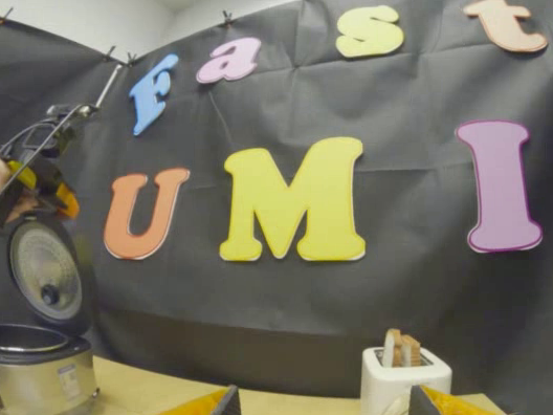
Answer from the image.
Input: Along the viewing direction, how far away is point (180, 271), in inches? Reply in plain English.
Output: Close to 32.1 in.
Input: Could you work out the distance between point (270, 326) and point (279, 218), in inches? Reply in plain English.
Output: 10.3 in or so.
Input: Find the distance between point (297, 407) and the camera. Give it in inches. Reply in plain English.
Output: It's roughly 22.1 in from the lens.
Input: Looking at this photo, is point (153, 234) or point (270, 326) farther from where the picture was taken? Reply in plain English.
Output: Point (153, 234) is the farther one.
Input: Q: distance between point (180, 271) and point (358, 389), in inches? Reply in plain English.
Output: It's about 20.4 in.
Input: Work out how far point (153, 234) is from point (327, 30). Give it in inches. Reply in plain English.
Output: It's about 32.6 in.
